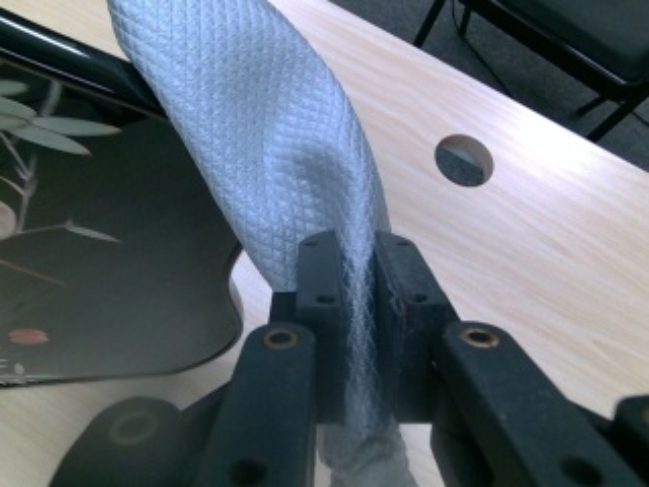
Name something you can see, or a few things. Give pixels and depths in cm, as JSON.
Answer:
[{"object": "black lacquered plaque", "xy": [37, 226], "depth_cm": 13.6}]

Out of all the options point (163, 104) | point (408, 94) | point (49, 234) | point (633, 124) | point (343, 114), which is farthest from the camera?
point (633, 124)

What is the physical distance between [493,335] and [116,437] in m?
0.055

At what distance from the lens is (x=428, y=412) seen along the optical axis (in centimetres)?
7.9

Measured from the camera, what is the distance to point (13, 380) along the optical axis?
24.2cm

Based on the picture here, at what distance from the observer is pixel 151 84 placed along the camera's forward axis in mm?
88

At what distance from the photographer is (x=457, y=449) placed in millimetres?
68

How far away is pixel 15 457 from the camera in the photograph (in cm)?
24.5

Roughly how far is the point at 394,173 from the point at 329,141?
0.250 metres

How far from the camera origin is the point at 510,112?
0.387 meters

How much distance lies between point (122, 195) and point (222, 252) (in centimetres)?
4.4

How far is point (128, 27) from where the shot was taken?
8.6cm

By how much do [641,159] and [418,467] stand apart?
1.265 meters

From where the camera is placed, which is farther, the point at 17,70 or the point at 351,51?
the point at 351,51

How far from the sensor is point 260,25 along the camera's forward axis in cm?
9.9

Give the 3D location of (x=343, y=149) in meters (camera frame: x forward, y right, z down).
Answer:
(0.105, 0.004, -0.022)

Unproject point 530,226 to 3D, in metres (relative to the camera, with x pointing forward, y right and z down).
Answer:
(0.348, 0.161, -0.014)

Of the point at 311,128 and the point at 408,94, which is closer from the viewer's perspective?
the point at 311,128
